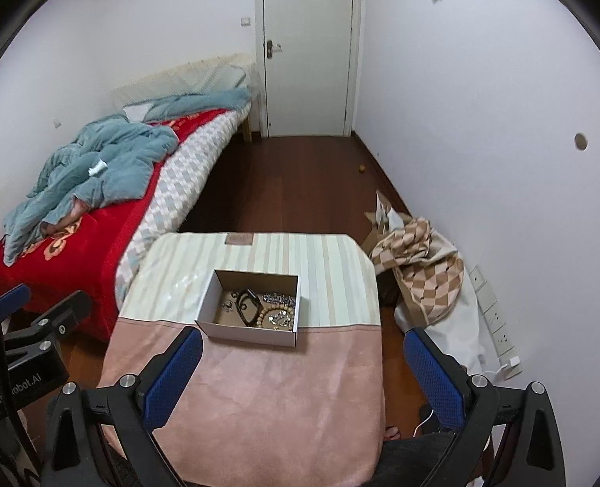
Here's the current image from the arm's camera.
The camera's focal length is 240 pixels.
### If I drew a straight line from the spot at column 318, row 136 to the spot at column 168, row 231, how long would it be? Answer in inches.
It comes to 83.2 in.

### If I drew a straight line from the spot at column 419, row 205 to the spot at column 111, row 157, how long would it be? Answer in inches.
It comes to 62.3 in.

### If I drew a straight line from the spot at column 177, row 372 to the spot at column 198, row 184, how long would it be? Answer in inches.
It comes to 37.2 in.

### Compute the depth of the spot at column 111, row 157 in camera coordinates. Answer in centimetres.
The camera is 80.6 cm from the spot at column 111, row 157.

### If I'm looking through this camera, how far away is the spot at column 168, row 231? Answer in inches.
About 27.4 in.

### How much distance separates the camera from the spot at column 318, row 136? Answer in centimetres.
Roughly 239.8 cm.

